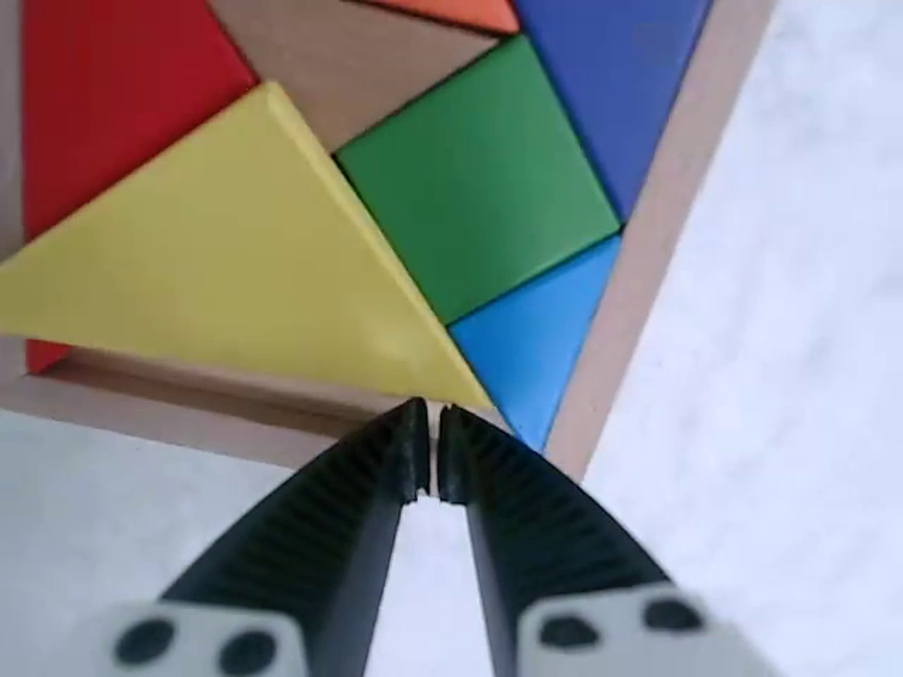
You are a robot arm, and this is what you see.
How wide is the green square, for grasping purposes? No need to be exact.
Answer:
35 millimeters.
